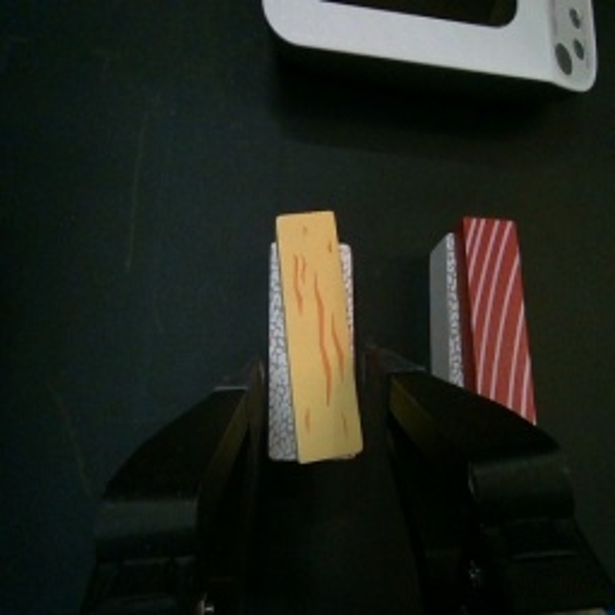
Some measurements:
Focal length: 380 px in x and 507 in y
Q1. How far away does pixel (x=397, y=527) sit from the point where this was shot? Report lengths in centimeters. A rough figure will do.
A1. Around 17 centimeters.

Q2. Which one's further back, pixel (x=94, y=438) or pixel (x=558, y=315)?
A2. Looks like pixel (x=558, y=315).

Q3. how about pixel (x=56, y=387), is it farther than 40 centimeters from the camera
A3. no

Q4. What depth does the camera see pixel (x=32, y=222) at? Report lengths in centimeters. A rough figure will do.
A4. I'd estimate 18 centimeters.

Q5. Between pixel (x=397, y=527) and pixel (x=66, y=510), what's the distance? Report lengths in centimeters. A rough figure will do.
A5. Around 14 centimeters, point to point.

